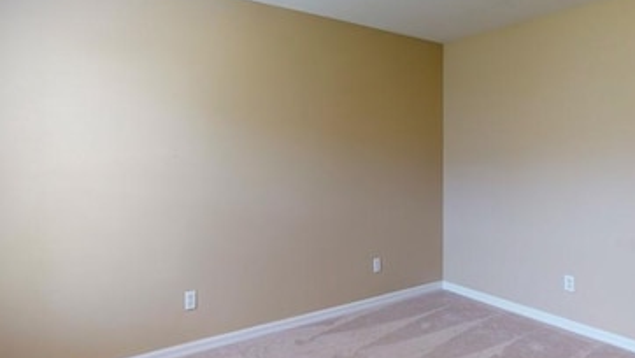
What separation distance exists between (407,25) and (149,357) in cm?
308

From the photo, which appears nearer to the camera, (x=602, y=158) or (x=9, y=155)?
(x=9, y=155)

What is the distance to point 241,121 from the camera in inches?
125

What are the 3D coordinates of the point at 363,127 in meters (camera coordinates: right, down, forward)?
(0.39, -0.44, 3.83)

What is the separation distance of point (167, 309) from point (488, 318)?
7.87 feet

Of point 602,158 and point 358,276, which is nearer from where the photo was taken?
point 602,158

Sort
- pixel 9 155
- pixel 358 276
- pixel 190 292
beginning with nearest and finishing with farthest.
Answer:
1. pixel 9 155
2. pixel 190 292
3. pixel 358 276

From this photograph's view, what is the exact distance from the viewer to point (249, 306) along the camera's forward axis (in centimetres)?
328

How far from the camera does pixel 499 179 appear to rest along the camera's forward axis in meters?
3.88

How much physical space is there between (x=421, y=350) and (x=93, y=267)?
82.9 inches

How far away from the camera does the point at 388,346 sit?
3.13 meters

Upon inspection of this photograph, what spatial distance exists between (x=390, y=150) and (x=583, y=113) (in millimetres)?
1492

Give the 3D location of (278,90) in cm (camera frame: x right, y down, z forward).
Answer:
(-29, -65, 332)

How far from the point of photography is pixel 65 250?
2.60m

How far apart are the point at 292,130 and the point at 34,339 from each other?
2.02m

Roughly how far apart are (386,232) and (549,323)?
1410 millimetres

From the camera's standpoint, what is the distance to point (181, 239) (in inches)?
117

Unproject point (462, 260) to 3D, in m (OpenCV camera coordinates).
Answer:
(1.33, 0.74, 4.23)

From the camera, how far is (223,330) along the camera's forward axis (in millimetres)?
3179

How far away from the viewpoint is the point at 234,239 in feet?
10.5

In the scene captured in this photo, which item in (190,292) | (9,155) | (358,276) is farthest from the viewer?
(358,276)

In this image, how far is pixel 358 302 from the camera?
12.6ft

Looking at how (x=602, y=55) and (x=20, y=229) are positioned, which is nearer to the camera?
(x=20, y=229)
